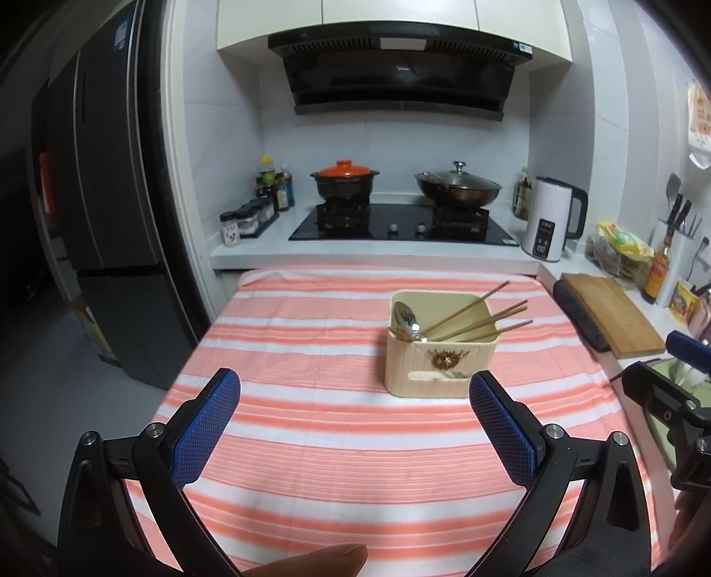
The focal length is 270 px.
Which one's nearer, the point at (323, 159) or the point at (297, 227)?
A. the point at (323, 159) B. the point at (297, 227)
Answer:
B
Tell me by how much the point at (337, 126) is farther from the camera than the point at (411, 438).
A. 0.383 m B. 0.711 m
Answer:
B
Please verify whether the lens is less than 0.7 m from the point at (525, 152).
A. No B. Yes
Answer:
A
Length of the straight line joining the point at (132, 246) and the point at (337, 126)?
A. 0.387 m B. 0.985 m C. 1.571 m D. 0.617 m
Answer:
B
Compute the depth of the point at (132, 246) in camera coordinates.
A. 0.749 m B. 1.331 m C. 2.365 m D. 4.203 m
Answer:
A
